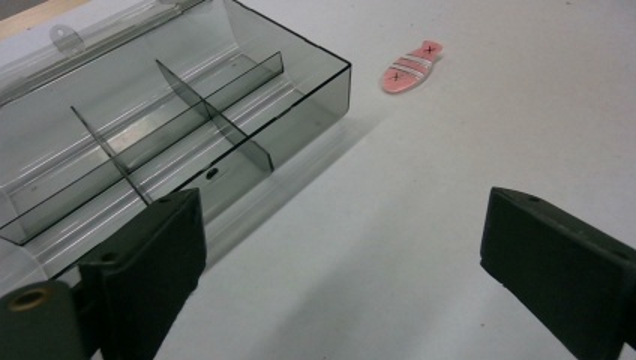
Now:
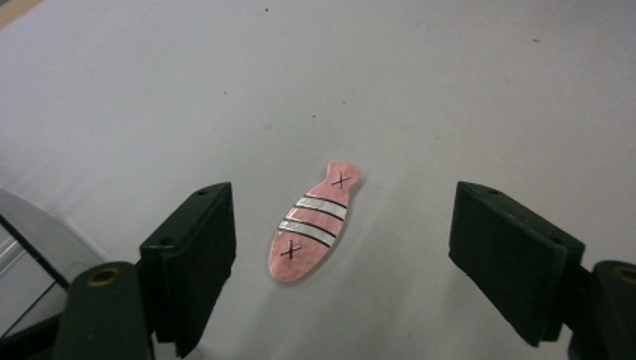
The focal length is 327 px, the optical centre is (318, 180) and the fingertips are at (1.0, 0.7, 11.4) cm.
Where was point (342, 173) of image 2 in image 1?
[430, 46]
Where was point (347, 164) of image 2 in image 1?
[434, 42]
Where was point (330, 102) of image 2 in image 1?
[424, 17]
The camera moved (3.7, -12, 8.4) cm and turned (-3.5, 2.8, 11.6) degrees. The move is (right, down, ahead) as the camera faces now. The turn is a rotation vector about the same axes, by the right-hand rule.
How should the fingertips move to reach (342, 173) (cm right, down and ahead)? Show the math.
Match in image 1: (430, 46)
Lens distortion: small
Without the rotation = (430, 46) rotated by (3.5, -2.8, -11.6) degrees = (384, 5)
Shift in y = 5 - 173 = -168 px
Pixels from centre = 5 - 180 = -175 px
Depth = (focal length × move down - pixels from centre × move ahead) / shift = (327 × (-12) - (-175) × 8.4) / (-168) = (-3924 - (-1470)) / (-168) = -2454 / (-168) = 14.6 cm
Right of the camera = (x - centre x) × depth / focal length = (342 - 318) × 14.6 / 327 = 1.1 cm
Down from the camera = (y - centre y) × depth / focal length = (173 - 180) × 14.6 / 327 = -0.3 cm
Offset = (right, down, depth) - fingertips = (1.1, -0.3, 14.6) - (1.0, 0.7, 11.4) = (0.1, -1.0, 3.2) cm
Between the fingers? no
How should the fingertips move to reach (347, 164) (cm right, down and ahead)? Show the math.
Match in image 1: (434, 42)
Lens distortion: small
Without the rotation = (434, 42) rotated by (3.5, -2.8, -11.6) degrees = (387, 1)
Shift in y = 1 - 164 = -163 px
Pixels from centre = 1 - 180 = -179 px
Depth = (focal length × move down - pixels from centre × move ahead) / shift = (327 × (-12) - (-179) × 8.4) / (-163) = (-3924 - (-1503.6)) / (-163) = -2420.4 / (-163) = 14.8 cm
Right of the camera = (x - centre x) × depth / focal length = (347 - 318) × 14.8 / 327 = 1.3 cm
Down from the camera = (y - centre y) × depth / focal length = (164 - 180) × 14.8 / 327 = -0.7 cm
Offset = (right, down, depth) - fingertips = (1.3, -0.7, 14.8) - (1.0, 0.7, 11.4) = (0.3, -1.4, 3.4) cm
Between the fingers? no
